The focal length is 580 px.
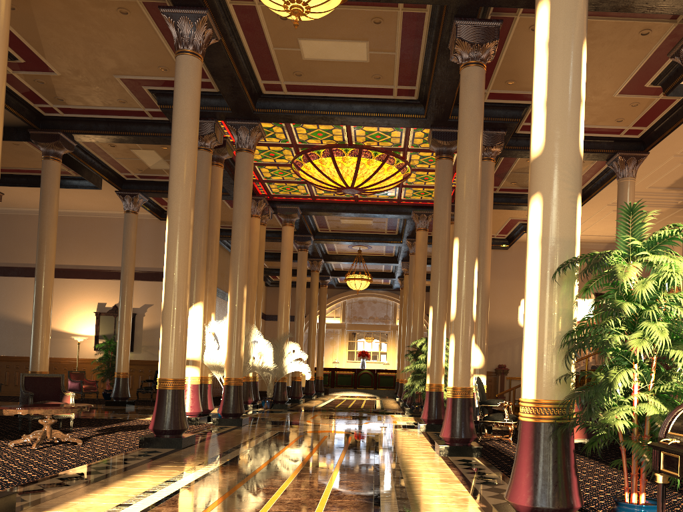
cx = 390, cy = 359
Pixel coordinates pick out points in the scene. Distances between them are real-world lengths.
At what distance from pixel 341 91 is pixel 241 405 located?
612cm

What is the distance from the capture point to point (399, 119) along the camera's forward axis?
1097 centimetres

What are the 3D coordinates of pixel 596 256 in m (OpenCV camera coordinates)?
(1.19, -0.59, 3.31)

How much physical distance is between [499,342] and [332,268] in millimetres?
9876

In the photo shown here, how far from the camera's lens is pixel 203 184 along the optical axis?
1129 centimetres

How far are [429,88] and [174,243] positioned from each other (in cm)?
509

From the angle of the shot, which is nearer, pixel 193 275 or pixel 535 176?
pixel 535 176

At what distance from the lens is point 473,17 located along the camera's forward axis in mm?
7798

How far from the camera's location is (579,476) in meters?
6.42

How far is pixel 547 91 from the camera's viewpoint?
384 cm

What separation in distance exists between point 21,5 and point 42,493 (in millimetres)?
7573

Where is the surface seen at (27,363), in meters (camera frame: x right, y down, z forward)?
(-12.03, 0.12, 19.40)

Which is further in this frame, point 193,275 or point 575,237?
point 193,275

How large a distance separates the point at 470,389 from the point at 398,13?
17.8 feet

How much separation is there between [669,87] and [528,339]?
808cm

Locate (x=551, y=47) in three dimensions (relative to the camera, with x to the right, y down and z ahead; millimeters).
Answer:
(1058, -2069, 3840)

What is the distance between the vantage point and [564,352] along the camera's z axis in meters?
3.76

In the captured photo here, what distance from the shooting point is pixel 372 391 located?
29196mm

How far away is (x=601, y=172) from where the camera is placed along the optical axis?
559 inches

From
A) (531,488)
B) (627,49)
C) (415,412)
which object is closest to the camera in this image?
(531,488)

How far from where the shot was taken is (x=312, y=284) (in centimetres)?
2440

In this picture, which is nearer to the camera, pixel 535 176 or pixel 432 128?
pixel 535 176

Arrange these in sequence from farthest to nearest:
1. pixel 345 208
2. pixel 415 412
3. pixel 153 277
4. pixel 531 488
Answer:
1. pixel 153 277
2. pixel 345 208
3. pixel 415 412
4. pixel 531 488
